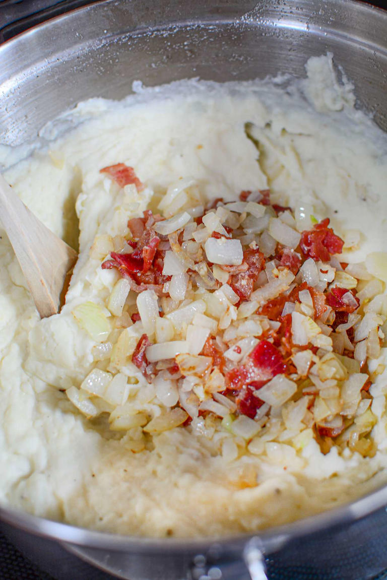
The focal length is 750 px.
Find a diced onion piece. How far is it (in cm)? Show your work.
Pixel: (148, 310)
Edges: (146, 290), (150, 336)
Apparent span = sqrt((150 - 146)^2 + (336 - 290)^2) = 46 px
Physical span ≈ 1.6 cm
Depth = focal length * physical span / apparent span = 750 * 1.6 / 46 = 26.1 cm
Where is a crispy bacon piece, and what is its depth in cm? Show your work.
Pixel: (257, 367)
Edges: (227, 385), (280, 352)
Apparent span = sqrt((280 - 227)^2 + (385 - 352)^2) = 62 px
Physical span ≈ 2.1 cm
Depth = focal length * physical span / apparent span = 750 * 2.1 / 62 = 25.4 cm
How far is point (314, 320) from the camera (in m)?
0.268
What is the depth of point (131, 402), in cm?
26.1
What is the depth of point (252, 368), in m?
0.256
